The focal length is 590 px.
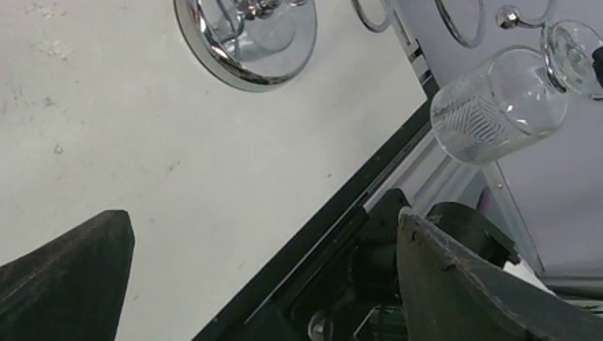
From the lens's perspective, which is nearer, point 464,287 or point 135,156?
point 464,287

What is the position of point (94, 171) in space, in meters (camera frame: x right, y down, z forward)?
(-0.149, 0.000, 0.421)

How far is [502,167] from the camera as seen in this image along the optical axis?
793mm

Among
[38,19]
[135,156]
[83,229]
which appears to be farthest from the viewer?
[135,156]

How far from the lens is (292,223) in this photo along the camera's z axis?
0.54 m

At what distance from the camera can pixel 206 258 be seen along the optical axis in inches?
18.70

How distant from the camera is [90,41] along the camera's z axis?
0.43m

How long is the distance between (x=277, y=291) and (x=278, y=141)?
0.13m

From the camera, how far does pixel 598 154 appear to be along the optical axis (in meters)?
0.71

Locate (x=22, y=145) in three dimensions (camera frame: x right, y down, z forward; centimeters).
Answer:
(-18.7, -1.7, 38.9)

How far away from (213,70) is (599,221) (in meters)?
0.54

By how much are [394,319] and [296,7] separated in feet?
1.06

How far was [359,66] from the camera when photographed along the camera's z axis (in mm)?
627

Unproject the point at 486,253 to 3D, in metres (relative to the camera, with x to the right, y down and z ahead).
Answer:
(0.149, 0.066, 0.482)

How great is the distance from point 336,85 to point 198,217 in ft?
0.70

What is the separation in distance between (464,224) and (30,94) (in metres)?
0.34

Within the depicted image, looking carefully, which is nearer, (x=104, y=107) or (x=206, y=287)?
(x=104, y=107)

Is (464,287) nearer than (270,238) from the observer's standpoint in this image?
Yes

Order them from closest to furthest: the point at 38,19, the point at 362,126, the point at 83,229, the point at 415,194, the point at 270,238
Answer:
the point at 83,229
the point at 38,19
the point at 270,238
the point at 362,126
the point at 415,194

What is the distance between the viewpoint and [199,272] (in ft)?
1.54

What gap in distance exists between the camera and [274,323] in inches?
20.07

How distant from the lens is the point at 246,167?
51.2 centimetres

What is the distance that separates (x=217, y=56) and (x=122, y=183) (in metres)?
0.13
